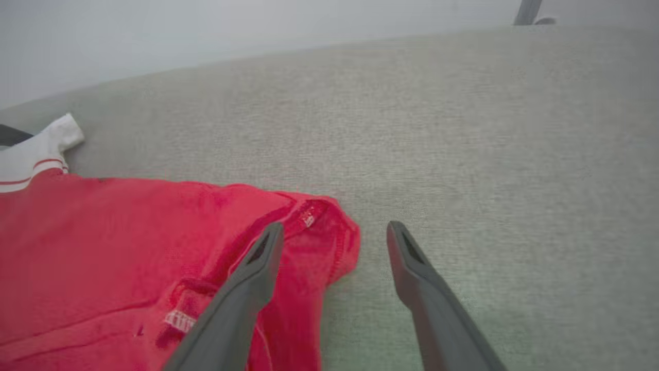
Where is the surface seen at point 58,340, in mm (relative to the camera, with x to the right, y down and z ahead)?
(-170, 85, 149)

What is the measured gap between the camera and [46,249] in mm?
188

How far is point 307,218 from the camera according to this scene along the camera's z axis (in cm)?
14.9

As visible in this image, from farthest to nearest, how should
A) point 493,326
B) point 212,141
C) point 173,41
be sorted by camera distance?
point 173,41, point 212,141, point 493,326

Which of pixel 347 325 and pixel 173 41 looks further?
pixel 173 41

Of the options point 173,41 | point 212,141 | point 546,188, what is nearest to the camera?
point 546,188

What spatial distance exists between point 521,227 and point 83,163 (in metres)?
0.368

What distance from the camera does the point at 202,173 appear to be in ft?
0.671

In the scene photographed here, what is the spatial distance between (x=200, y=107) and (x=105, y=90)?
184mm

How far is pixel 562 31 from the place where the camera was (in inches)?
9.87

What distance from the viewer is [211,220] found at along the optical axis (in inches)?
6.82

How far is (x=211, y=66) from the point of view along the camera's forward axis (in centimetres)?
30.8

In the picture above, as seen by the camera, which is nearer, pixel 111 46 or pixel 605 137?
pixel 605 137

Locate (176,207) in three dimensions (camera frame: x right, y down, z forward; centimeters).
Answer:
(-11.1, 0.2, 18.4)

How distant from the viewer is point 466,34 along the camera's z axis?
262mm

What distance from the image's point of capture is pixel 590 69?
216mm

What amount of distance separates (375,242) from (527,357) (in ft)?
0.311

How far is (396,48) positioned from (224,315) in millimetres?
295

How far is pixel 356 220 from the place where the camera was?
166 millimetres

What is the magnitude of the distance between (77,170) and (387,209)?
0.943 ft

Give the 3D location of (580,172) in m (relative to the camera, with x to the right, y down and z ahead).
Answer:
(0.166, -0.021, 0.163)

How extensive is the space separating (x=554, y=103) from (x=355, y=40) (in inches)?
13.93

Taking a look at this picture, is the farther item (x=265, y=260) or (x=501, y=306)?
(x=501, y=306)
